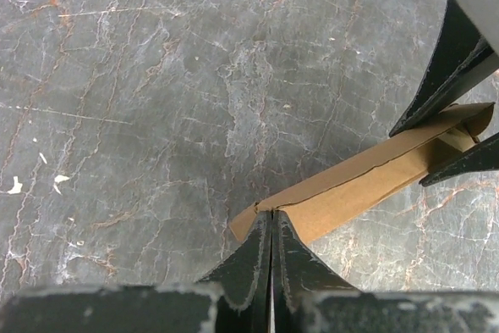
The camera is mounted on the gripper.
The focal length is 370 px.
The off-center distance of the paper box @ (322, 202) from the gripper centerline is 23 millimetres right.
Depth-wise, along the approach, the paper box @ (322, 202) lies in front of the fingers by 16 millimetres.
